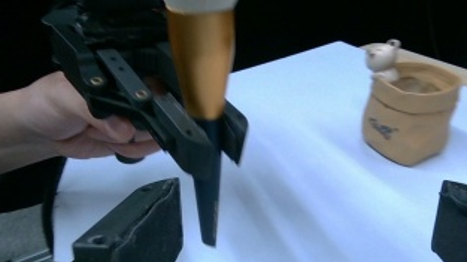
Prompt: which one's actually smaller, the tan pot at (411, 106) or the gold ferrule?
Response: The gold ferrule.

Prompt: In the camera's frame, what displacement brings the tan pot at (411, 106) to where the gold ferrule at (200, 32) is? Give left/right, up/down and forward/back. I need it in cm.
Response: 14.8 centimeters to the left, 0.6 centimeters up, 13.1 centimeters back.

